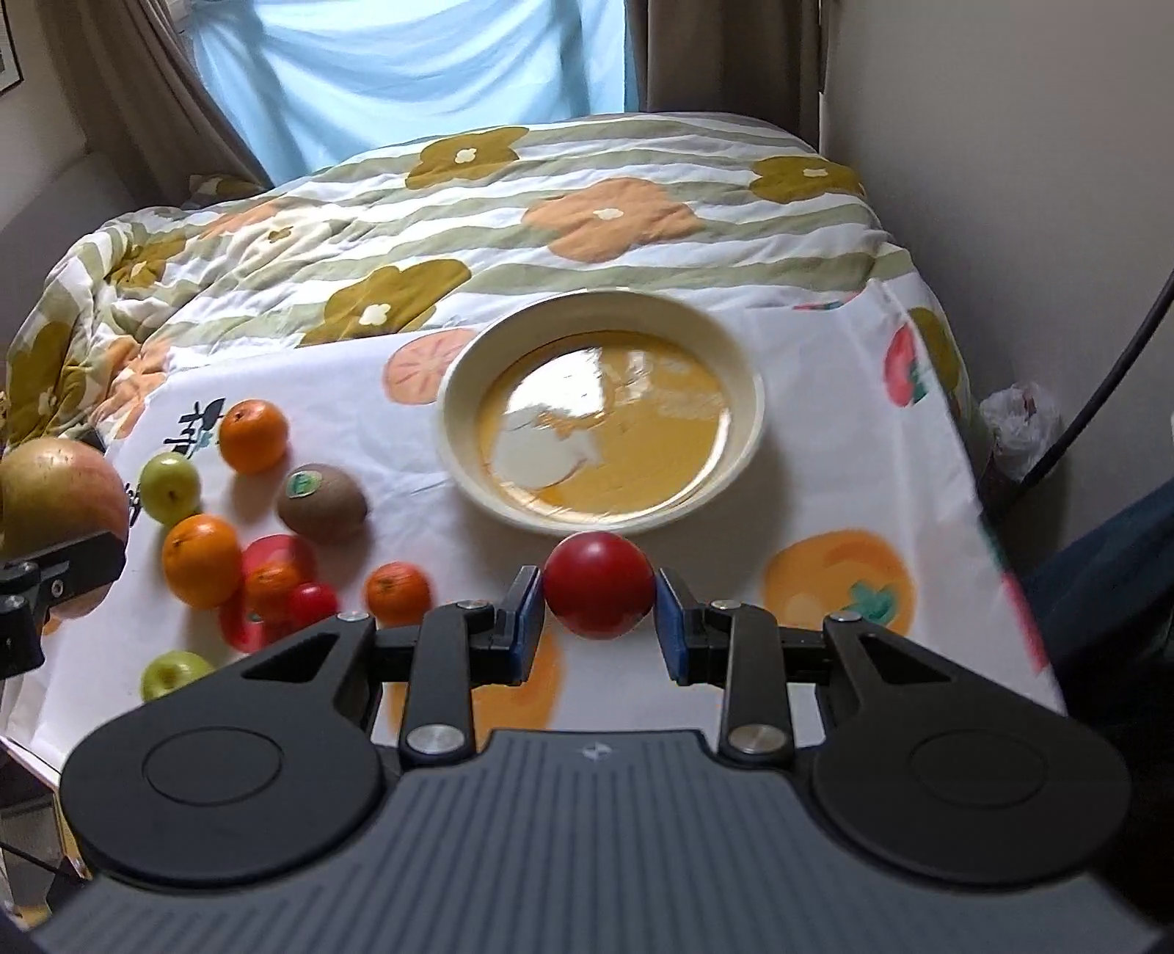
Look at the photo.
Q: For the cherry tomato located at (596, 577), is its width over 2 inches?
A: No
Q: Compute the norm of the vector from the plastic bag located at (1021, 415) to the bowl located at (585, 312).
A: Roughly 27 inches
